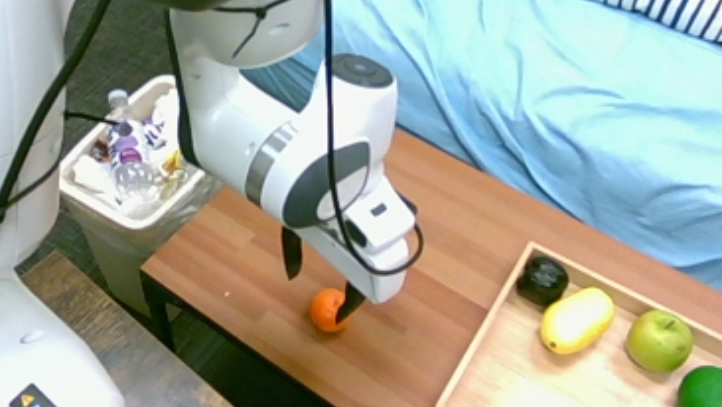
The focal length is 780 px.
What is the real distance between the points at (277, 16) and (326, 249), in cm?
42.7
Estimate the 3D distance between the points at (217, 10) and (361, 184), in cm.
29.4
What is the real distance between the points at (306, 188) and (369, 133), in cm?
9.6
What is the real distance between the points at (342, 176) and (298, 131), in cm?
5.7
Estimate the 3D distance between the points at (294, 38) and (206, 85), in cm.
17.7
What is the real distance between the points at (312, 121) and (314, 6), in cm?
20.2
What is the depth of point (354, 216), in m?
0.806
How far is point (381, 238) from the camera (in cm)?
79.7
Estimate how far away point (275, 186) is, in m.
0.709
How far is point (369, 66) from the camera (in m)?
0.759
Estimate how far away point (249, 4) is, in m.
0.521
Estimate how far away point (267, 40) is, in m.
0.538
